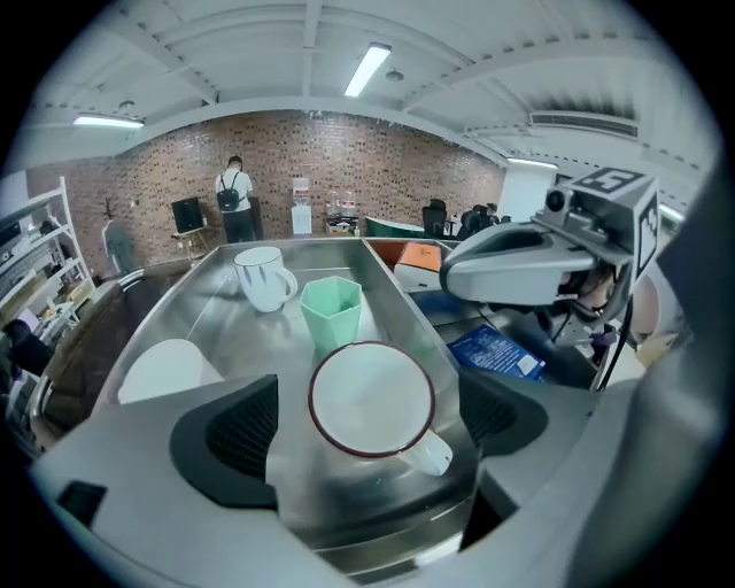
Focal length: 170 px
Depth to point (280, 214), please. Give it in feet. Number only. 8.7
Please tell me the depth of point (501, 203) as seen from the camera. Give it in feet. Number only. 13.6
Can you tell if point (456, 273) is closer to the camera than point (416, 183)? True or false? true
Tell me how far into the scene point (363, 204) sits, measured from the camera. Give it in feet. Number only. 10.2
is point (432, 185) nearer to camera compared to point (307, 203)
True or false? false
